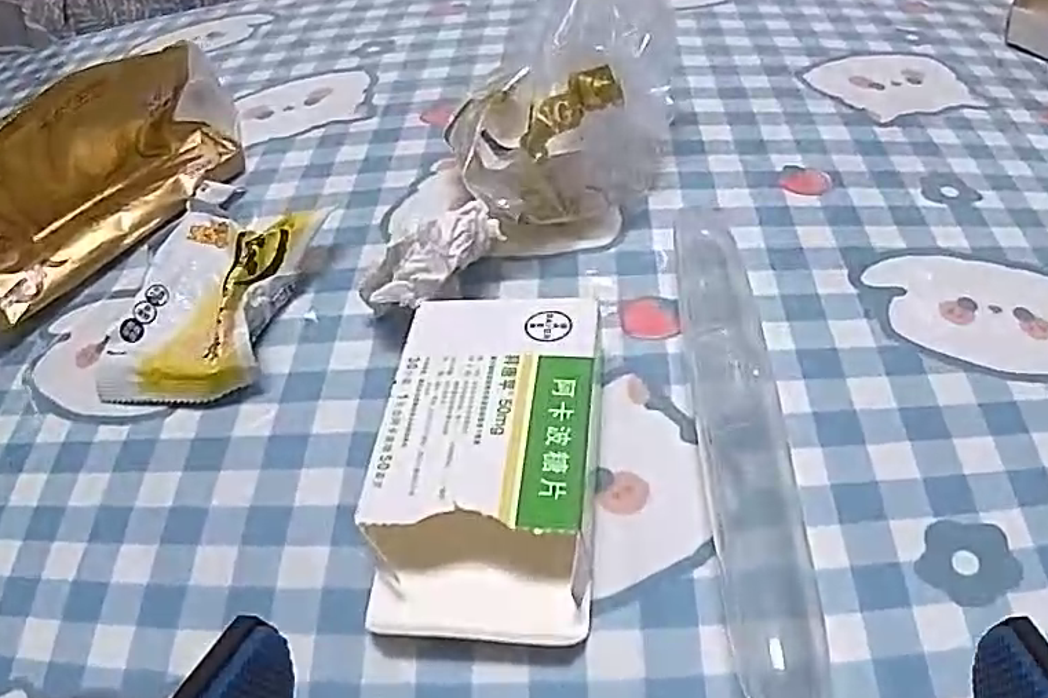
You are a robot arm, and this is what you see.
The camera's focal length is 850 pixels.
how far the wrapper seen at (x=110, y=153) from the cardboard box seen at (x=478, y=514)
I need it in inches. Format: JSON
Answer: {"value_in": 11.5}
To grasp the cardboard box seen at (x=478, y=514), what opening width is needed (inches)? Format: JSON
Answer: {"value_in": 2.4}
